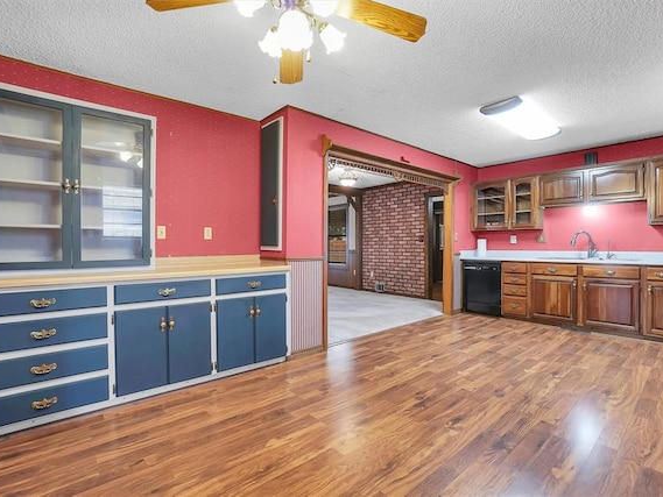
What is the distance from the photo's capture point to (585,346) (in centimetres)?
366

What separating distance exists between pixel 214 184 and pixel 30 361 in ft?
6.42

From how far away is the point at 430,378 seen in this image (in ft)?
9.19

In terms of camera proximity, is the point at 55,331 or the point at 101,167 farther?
the point at 101,167

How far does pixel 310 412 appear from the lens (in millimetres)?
2263

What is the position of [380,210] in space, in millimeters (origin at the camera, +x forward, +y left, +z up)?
(7772, -1130, 882)

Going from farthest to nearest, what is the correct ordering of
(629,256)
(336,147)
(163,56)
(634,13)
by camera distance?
1. (629,256)
2. (336,147)
3. (163,56)
4. (634,13)

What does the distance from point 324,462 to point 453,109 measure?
3.17 meters

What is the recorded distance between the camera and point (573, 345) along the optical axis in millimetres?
3709

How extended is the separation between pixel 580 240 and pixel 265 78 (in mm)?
4758

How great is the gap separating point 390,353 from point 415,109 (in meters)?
2.45

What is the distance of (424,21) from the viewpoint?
5.25 ft

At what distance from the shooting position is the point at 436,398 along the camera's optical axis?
245 cm

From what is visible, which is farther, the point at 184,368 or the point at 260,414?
the point at 184,368

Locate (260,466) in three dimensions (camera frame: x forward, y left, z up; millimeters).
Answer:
(1727, 358, -1103)

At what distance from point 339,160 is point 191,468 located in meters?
3.03

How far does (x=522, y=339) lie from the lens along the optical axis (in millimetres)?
3919

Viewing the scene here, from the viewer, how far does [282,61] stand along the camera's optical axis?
196cm

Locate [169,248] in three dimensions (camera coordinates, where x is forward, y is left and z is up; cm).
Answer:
(312, 147, 0)

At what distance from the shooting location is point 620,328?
157 inches

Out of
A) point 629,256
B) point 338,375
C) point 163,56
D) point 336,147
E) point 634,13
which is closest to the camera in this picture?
point 634,13

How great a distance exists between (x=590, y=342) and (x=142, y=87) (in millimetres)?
5200

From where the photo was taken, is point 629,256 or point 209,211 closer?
point 209,211
